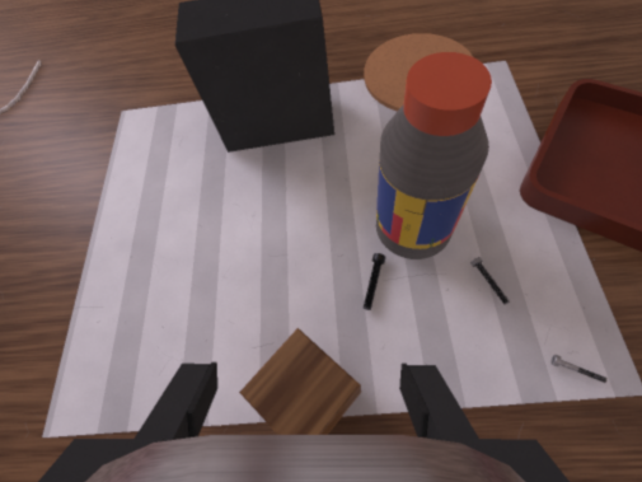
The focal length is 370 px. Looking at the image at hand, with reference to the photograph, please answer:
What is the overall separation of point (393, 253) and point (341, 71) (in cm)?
16.6

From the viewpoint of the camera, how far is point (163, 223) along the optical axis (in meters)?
0.26

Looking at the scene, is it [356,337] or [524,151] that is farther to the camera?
[524,151]

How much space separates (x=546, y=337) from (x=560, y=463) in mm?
58

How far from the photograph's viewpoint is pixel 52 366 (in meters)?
0.22

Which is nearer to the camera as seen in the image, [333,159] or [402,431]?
[402,431]

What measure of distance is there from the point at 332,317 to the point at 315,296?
0.02 meters

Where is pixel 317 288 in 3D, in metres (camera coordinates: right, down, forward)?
(-0.002, 0.028, 0.223)

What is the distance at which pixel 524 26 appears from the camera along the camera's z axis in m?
0.30

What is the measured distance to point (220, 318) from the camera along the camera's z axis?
0.724 ft

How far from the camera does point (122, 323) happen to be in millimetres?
226

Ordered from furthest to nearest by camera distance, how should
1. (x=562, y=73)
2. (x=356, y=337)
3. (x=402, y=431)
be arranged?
(x=562, y=73)
(x=356, y=337)
(x=402, y=431)

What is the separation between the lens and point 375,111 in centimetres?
28.0

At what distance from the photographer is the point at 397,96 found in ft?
0.92

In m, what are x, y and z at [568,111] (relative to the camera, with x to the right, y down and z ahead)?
(0.170, -0.089, 0.258)

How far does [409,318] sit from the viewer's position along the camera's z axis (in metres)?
0.21

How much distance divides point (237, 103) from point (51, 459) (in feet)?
0.74

